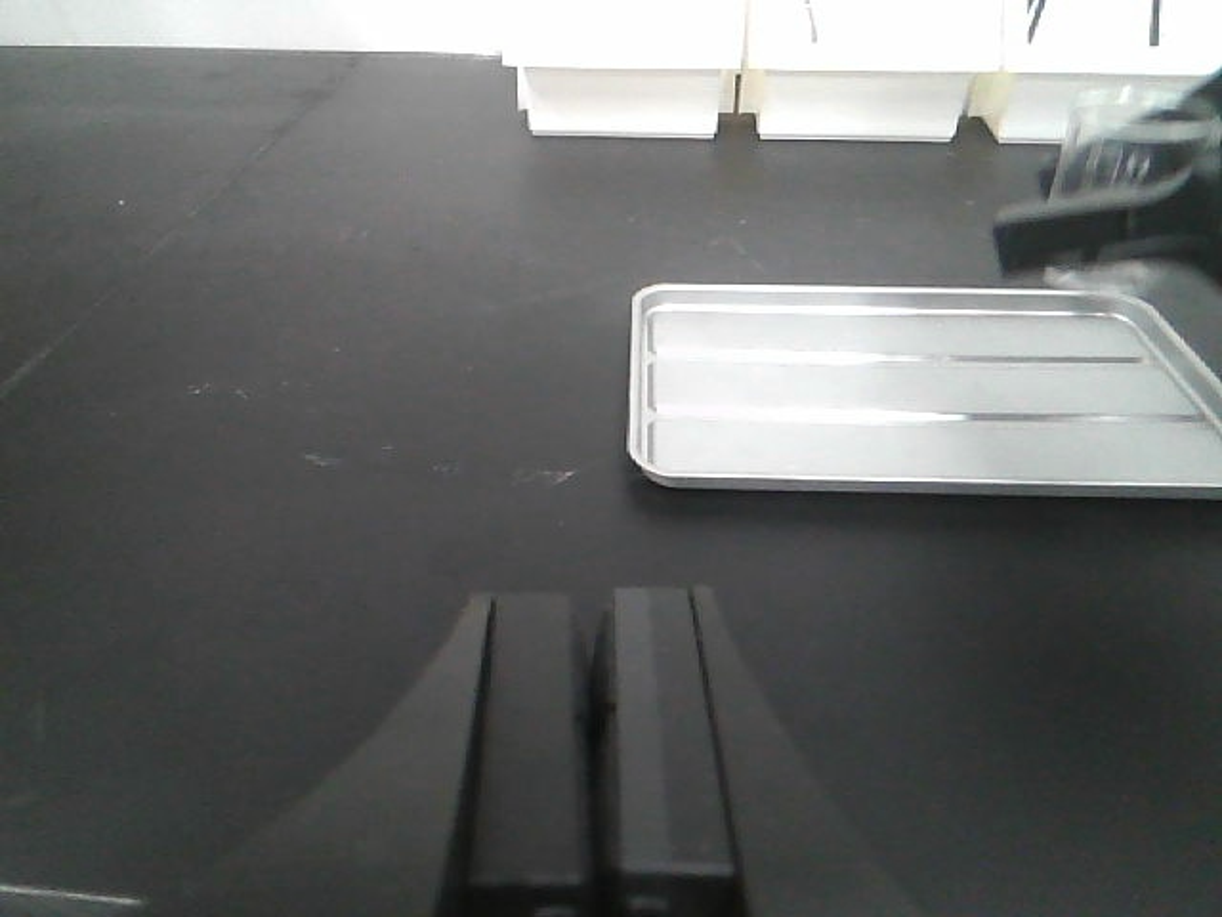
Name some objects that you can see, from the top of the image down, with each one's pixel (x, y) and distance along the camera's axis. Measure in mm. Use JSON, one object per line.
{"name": "white plastic bin", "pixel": [585, 67], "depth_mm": 609}
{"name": "silver metal tray", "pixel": [812, 388], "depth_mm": 397}

